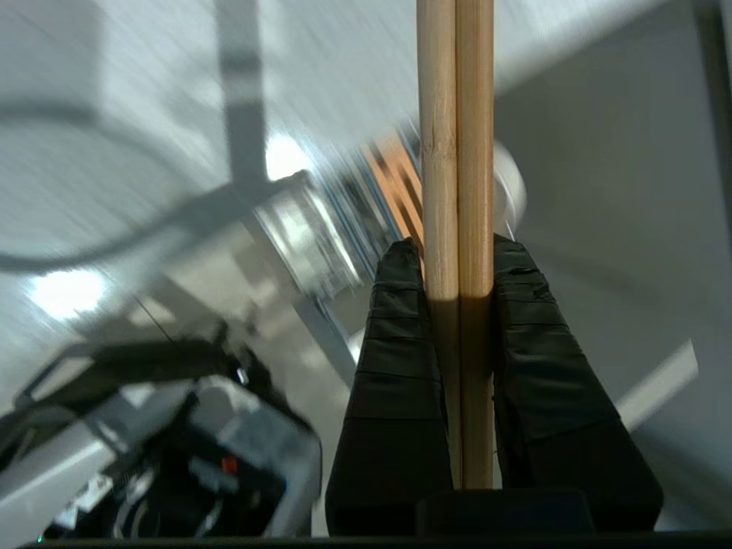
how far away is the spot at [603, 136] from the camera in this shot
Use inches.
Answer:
About 19.1 inches
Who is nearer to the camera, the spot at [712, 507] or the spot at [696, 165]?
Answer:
The spot at [696, 165]
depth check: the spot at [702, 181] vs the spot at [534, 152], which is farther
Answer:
The spot at [534, 152]
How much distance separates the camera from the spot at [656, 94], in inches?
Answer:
About 16.0 inches
